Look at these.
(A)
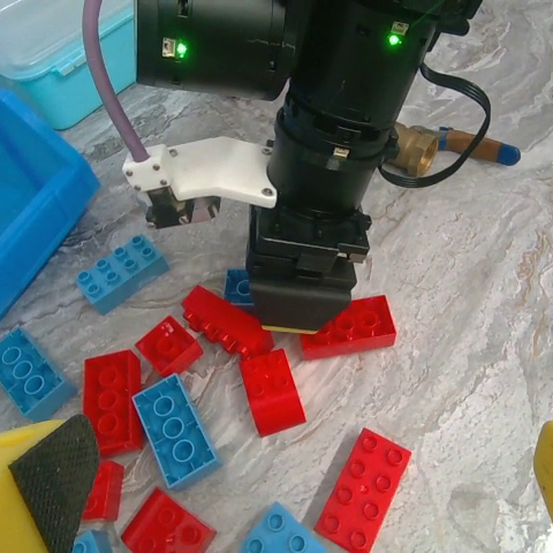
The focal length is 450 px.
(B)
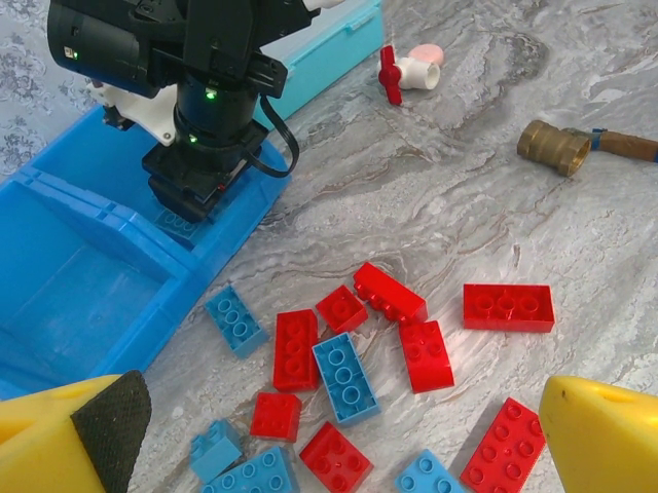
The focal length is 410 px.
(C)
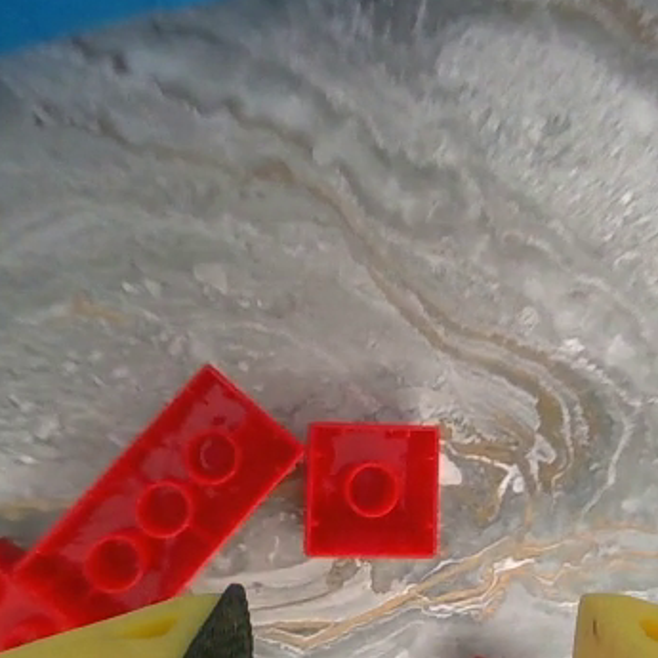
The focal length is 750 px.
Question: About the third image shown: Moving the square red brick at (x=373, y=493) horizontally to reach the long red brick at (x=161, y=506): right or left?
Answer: Left.

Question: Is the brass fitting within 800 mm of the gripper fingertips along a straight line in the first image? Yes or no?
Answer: Yes.

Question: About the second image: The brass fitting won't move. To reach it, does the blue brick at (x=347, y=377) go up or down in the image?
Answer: Up.

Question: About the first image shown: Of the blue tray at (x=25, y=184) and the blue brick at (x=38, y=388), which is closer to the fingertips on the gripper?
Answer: The blue brick.

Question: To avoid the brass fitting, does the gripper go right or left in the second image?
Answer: Left.

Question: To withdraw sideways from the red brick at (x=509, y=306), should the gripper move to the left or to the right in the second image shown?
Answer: Left.

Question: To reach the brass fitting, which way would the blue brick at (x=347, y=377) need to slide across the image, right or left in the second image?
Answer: Right.

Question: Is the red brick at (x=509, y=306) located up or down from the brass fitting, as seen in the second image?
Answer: Down.

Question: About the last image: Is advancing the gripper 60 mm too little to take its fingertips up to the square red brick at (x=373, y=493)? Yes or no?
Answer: Yes.

